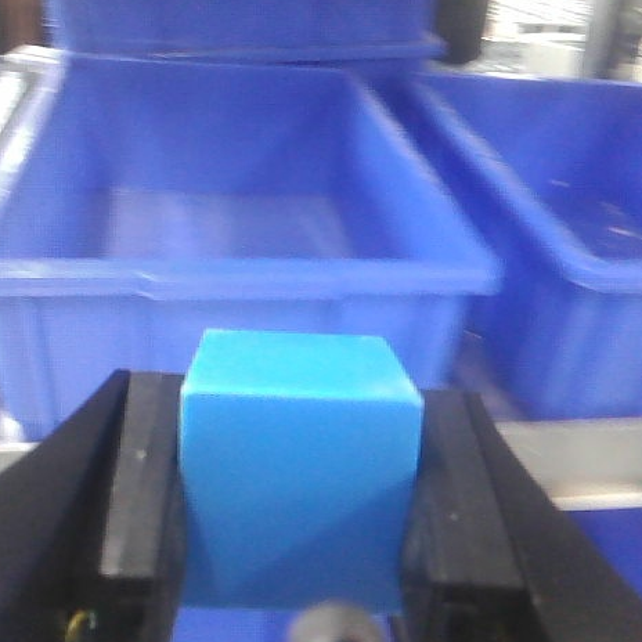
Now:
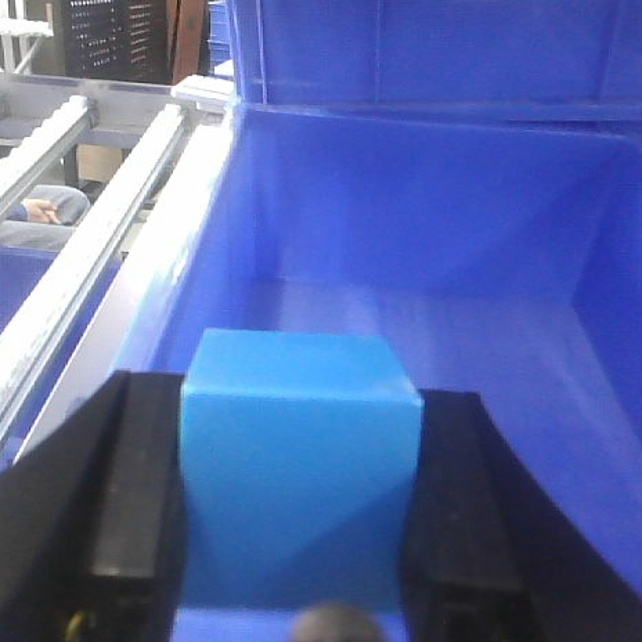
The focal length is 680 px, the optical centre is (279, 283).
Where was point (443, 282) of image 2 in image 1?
[235, 186]
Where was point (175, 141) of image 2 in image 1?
[17, 101]
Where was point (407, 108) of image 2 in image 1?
[193, 55]
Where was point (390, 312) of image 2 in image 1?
[197, 208]
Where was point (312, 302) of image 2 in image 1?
[137, 205]
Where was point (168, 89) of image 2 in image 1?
[6, 58]
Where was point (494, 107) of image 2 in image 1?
[254, 52]
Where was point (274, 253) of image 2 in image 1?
[105, 171]
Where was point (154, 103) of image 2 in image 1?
out of view
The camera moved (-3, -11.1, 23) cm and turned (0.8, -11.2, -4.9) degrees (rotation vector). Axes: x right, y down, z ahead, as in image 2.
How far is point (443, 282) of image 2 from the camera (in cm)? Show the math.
Match in image 1: (235, 186)
Lens distortion: small
Corrected for the turn = (235, 186) rotated by (-0.8, 11.2, 4.9) degrees = (376, 197)
Disparity in y = 197 - 282 = -85 px
Pixels from centre = 197 - 283 = -86 px
Depth = (focal length * move down - pixels from centre * move ahead) / disparity = (680 * (-11.1) - (-86) * 23) / (-85) = (-7548 - (-1978)) / (-85) = -5570 / (-85) = 65.5 cm
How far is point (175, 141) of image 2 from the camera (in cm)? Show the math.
Match in image 1: (17, 101)
Lens distortion: small
Corrected for the turn = (17, 101) rotated by (-0.8, 11.2, 4.9) degrees = (176, 105)
Disparity in y = 105 - 141 = -36 px
Pixels from centre = 105 - 283 = -178 px
Depth = (focal length * move down - pixels from centre * move ahead) / disparity = (680 * (-11.1) - (-178) * 23) / (-36) = (-7548 - (-4094)) / (-36) = -3454 / (-36) = 95.9 cm
